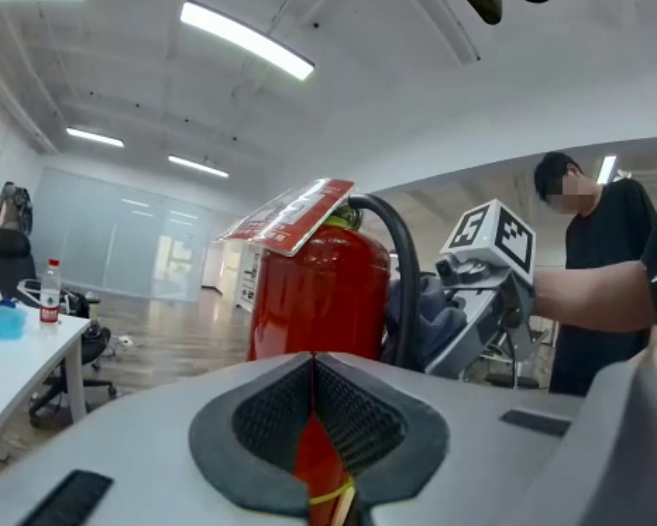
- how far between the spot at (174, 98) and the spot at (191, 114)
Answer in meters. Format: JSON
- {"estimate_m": 0.51}
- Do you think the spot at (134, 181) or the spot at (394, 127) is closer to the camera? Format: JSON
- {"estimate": "spot at (394, 127)"}
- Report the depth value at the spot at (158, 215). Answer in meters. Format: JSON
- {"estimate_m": 3.93}
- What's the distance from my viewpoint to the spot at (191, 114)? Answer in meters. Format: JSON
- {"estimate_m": 3.11}
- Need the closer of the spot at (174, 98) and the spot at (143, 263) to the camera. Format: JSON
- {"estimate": "spot at (174, 98)"}
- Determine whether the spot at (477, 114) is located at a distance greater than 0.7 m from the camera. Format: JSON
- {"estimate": true}
